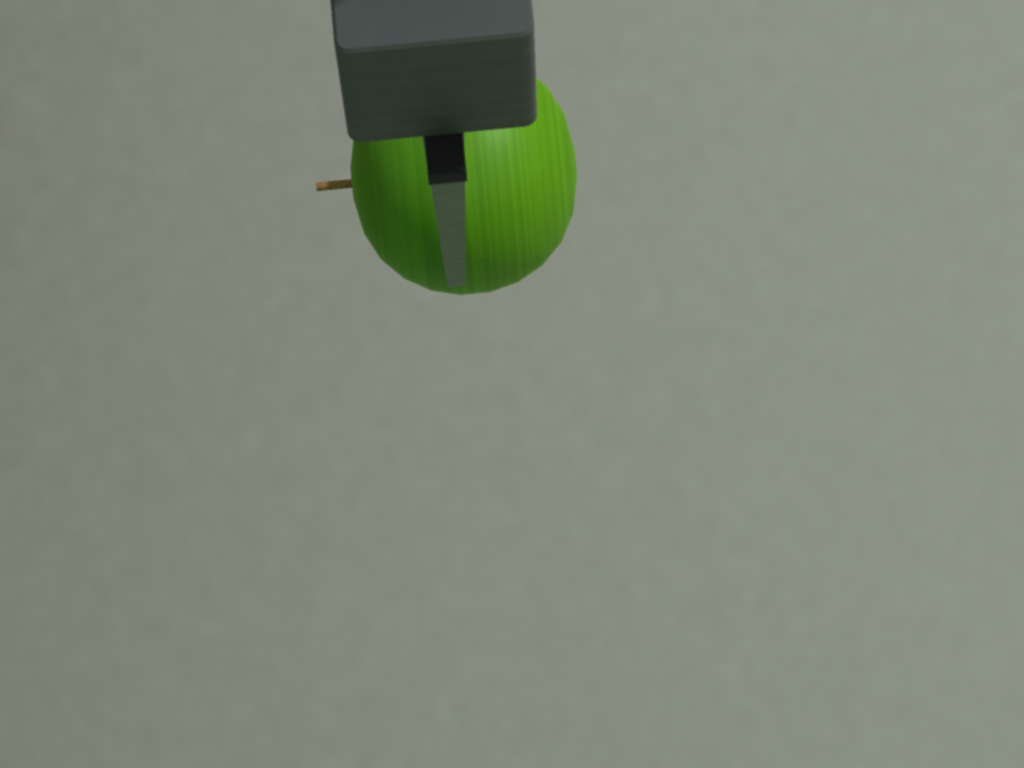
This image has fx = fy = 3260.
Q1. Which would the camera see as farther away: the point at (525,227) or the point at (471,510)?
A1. point at (471,510)

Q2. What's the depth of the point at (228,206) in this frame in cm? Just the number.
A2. 188

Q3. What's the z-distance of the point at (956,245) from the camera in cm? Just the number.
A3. 187

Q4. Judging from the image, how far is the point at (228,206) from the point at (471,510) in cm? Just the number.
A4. 23

